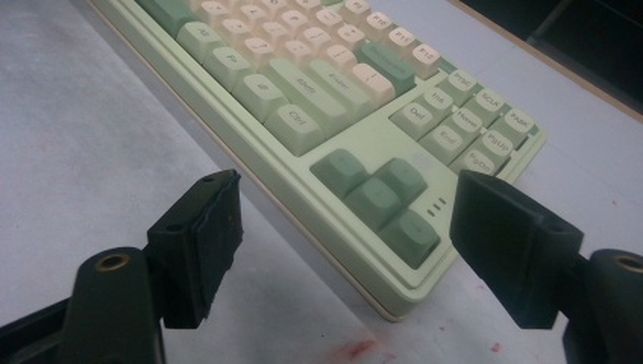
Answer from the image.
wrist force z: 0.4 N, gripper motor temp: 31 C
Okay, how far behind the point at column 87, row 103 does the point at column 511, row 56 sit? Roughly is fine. 181 millimeters.
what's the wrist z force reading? The wrist z force reads 0.4 N.
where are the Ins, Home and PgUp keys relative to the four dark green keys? above them, toward the back edge
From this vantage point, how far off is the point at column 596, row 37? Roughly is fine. 1232 millimeters.
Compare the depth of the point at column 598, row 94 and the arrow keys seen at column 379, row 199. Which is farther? The point at column 598, row 94.
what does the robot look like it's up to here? It seems to be reaching toward the corner of the keyboard, perhaps to press a key or grasp it.
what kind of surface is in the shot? a pale, stained flat surface
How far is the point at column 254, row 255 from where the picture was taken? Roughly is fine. 130 millimeters.
